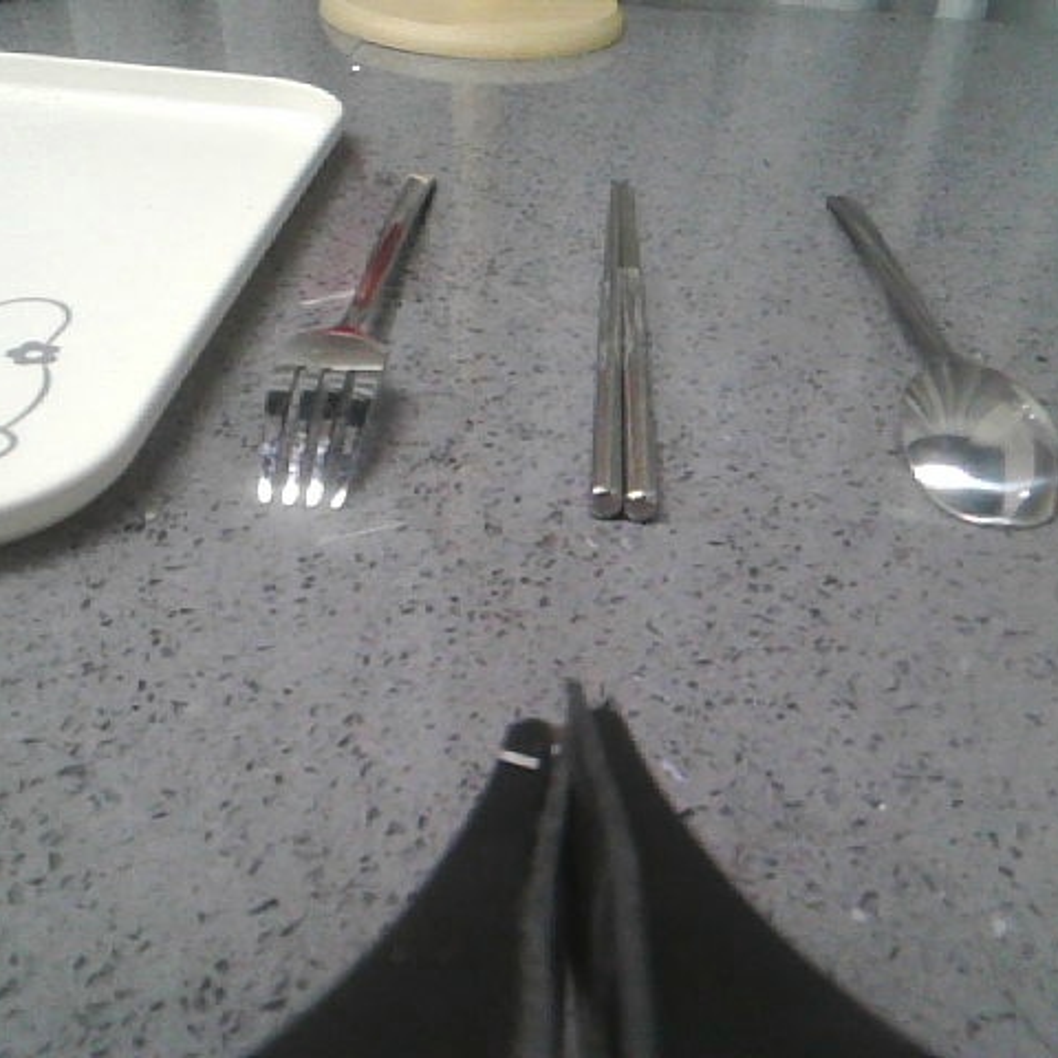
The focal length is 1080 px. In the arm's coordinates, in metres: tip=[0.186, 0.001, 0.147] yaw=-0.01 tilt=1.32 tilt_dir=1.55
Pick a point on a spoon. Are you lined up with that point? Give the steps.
Spoon: at (955, 382)
Spot straight below the gripper: (572, 1013)
Error right in the image ≈ 0.098 m
Error up in the image ≈ 0.164 m
Image right, in the arm's axes = (cos(yaw), sin(yaw)) = (cos(-0.01), sin(-0.01)) = (1.000, -0.010)
Image up, in the arm's axes = (-sin(yaw), cos(yaw)) = (0.010, 1.000)
Move = error right * image right + error up * image up = 0.098 * (1.000, -0.010) + 0.164 * (0.010, 1.000) = (0.100, 0.163) m
New position = tip + move = (0.186, 0.001) + (0.100, 0.163) = (0.286, 0.164) m
Distance to move = sqrt(0.100^2 + 0.163^2) = 0.191 m
Lined up (within 0.02 m)? 0.191 >= 0.02, so no
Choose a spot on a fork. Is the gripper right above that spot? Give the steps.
Fork: at (349, 351)
Spot straight below the gripper: (572, 1013)
Error right in the image ≈ -0.047 m
Error up in the image ≈ 0.142 m
Image right, in the arm's axes = (cos(yaw), sin(yaw)) = (cos(-0.01), sin(-0.01)) = (1.000, -0.010)
Image up, in the arm's axes = (-sin(yaw), cos(yaw)) = (0.010, 1.000)
Move = error right * image right + error up * image up = -0.047 * (1.000, -0.010) + 0.142 * (0.010, 1.000) = (-0.046, 0.142) m
New position = tip + move = (0.186, 0.001) + (-0.046, 0.142) = (0.140, 0.143) m
Distance to move = sqrt((-0.046)^2 + 0.142^2) = 0.149 m
Lined up (within 0.02 m)? 0.149 >= 0.02, so no
